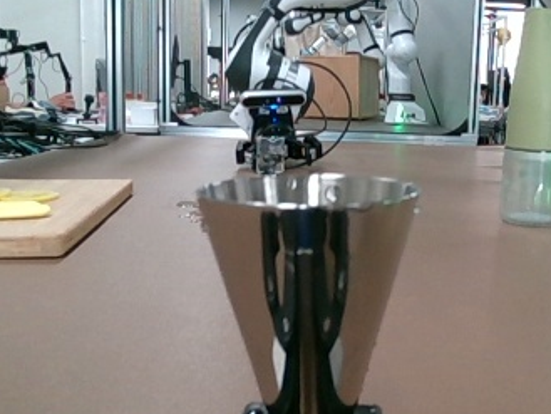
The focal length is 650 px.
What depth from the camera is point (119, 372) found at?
0.321 meters

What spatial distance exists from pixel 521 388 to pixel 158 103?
2.343m

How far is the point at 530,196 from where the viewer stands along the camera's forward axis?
0.687 metres

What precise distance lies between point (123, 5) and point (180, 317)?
1.588 metres

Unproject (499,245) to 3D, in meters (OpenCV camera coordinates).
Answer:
(0.212, 0.036, 0.593)

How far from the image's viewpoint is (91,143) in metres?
1.611

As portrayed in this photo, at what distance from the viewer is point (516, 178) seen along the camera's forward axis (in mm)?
696

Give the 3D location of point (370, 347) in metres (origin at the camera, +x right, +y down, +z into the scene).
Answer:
(0.020, 0.029, 0.132)

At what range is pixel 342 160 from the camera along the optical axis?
133.7cm

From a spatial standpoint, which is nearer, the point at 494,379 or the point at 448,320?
the point at 494,379

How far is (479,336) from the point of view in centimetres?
36.8

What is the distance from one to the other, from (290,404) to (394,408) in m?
0.171

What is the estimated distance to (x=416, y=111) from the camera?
9.847 feet

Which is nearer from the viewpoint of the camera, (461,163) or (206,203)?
(206,203)

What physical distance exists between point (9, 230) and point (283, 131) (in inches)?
22.87

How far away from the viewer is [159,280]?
47.4 centimetres

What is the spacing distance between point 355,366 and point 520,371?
0.224 metres

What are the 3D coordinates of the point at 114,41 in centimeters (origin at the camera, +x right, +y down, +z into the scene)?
(-43.4, -45.4, 182.7)

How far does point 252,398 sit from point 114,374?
0.071 m

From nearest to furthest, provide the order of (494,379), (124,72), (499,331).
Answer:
(494,379) → (499,331) → (124,72)

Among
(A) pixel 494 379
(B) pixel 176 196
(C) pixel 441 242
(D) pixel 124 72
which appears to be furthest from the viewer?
(D) pixel 124 72

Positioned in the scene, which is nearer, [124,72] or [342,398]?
[342,398]

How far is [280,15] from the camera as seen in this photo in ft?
3.890
